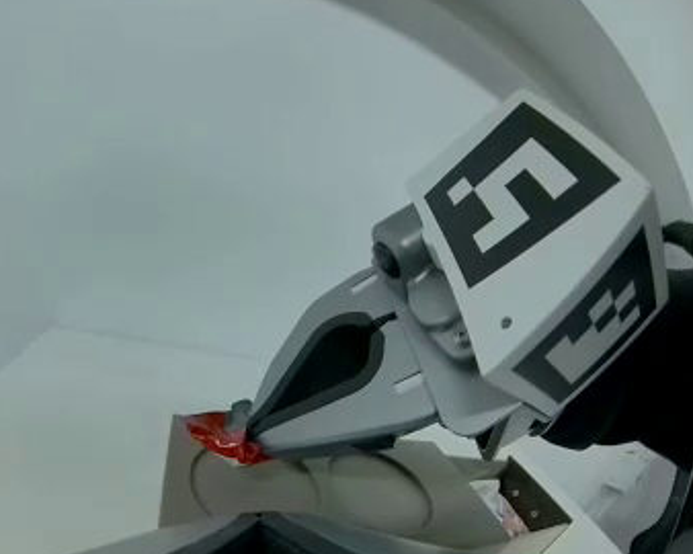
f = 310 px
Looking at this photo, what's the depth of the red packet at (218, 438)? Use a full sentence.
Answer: Measured from the camera, the red packet at (218, 438) is 12.9 centimetres away.
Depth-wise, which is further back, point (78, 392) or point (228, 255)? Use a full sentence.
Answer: Comparing how far point (78, 392) and point (228, 255) are from the camera, the farther is point (228, 255).
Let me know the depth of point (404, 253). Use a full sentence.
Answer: The camera depth at point (404, 253) is 12.5 centimetres.
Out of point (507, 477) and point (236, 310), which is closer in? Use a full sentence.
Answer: In this photo, of point (507, 477) and point (236, 310), the one closer to the camera is point (507, 477).
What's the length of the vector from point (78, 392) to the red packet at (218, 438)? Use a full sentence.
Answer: The direct distance between point (78, 392) and the red packet at (218, 438) works out to 23.2 centimetres.
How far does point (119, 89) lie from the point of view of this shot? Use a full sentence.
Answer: The camera is separated from point (119, 89) by 32.4 centimetres.
